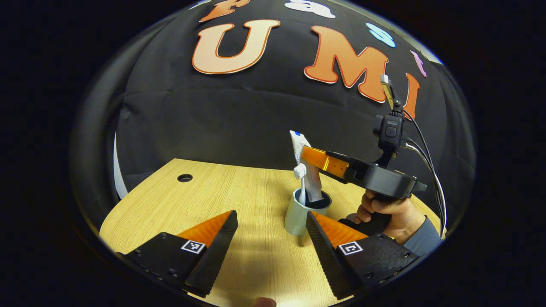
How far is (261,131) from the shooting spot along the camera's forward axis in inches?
18.88

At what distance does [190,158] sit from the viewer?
0.513m

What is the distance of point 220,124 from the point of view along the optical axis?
45.4 cm

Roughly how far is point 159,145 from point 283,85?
22.98 inches

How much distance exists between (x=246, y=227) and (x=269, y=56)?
1.831 ft

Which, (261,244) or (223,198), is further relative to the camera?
(223,198)

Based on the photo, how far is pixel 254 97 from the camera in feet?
1.357

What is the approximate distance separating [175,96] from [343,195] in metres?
0.742

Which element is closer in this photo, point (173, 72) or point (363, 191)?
point (173, 72)

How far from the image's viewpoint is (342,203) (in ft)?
1.240

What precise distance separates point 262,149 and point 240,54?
1.333ft

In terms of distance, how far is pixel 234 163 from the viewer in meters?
0.541

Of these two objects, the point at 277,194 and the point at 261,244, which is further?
the point at 277,194

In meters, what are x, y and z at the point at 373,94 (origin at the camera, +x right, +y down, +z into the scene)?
(0.427, -0.288, 0.401)

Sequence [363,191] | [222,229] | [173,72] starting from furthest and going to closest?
1. [363,191]
2. [173,72]
3. [222,229]

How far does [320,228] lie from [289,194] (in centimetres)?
31.5

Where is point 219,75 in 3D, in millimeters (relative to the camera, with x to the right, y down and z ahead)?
(-178, -305, 360)

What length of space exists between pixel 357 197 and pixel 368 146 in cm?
26.0

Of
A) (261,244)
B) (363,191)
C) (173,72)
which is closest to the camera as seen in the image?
(261,244)

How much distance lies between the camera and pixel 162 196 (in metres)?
0.285

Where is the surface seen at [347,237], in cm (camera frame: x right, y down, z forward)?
(6.3, 7.9, 8.3)

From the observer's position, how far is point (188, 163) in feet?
1.613

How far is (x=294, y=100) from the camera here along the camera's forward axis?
0.429m
